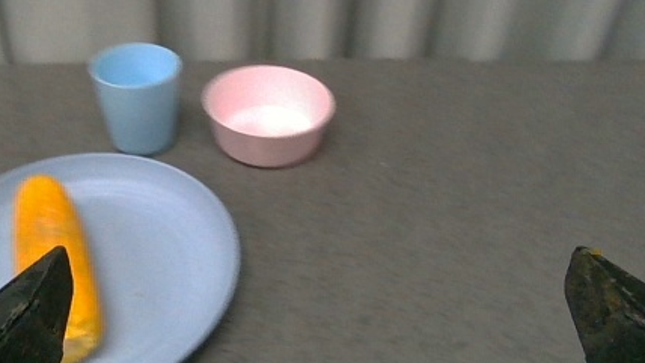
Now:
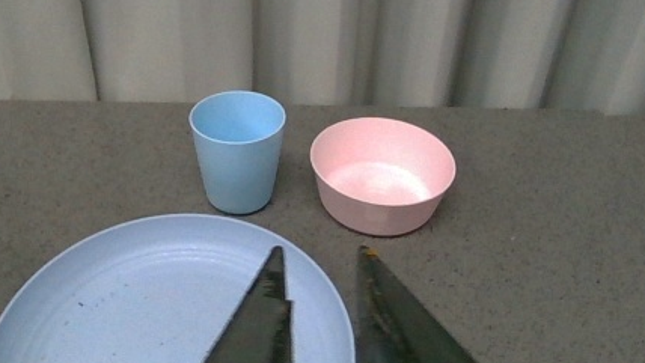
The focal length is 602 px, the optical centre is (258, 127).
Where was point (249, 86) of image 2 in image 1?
[151, 40]
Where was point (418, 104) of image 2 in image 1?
[309, 55]
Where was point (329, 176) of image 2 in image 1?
[225, 119]
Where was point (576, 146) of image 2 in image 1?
[445, 87]
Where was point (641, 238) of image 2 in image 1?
[490, 159]
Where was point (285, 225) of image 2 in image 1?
[185, 162]
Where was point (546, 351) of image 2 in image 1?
[403, 250]
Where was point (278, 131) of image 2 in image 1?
[173, 78]
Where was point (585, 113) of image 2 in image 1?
[456, 60]
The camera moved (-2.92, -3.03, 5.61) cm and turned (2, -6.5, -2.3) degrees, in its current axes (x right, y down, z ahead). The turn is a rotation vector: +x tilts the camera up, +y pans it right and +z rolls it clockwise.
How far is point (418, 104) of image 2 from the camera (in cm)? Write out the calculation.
Match in image 1: (309, 55)
Lens distortion: small
Corrected for the turn = (309, 55) rotated by (-2, 6.5, 2.3) degrees = (381, 79)
Shift in x = 381 - 418 = -37 px
Pixels from centre = 381 - 258 = 123 px
Depth = (focal length * move right - pixels from centre * move ahead) / shift = (602 * (-2.92) - 123 * 5.61) / (-37) = (-1757.84 - 690.03) / (-37) = -2447.87 / (-37) = 66.2 cm
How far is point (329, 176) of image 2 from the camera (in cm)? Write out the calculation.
Match in image 1: (225, 119)
Lens distortion: small
Corrected for the turn = (225, 119) rotated by (-2, 6.5, 2.3) degrees = (293, 140)
Shift in x = 293 - 329 = -36 px
Pixels from centre = 293 - 258 = 35 px
Depth = (focal length * move right - pixels from centre * move ahead) / shift = (602 * (-2.92) - 35 * 5.61) / (-36) = (-1757.84 - 196.35) / (-36) = -1954.19 / (-36) = 54.3 cm
